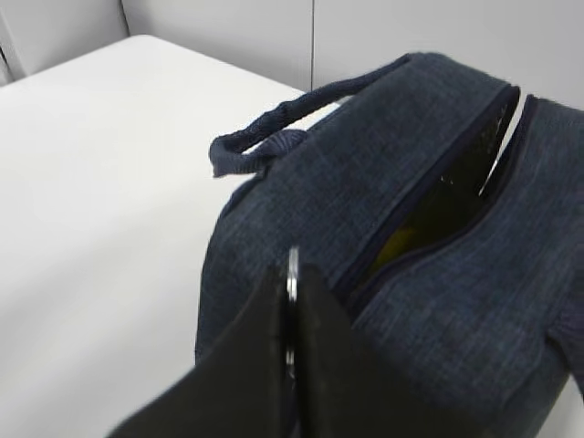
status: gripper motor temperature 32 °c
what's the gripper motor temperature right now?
the gripper motor is at 32 °c.

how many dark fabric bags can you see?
just one

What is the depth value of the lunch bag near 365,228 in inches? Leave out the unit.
5.8

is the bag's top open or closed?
the bag's top is partly open.

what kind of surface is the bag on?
a plain white surface

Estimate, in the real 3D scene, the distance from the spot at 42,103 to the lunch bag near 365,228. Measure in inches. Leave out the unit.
25.9

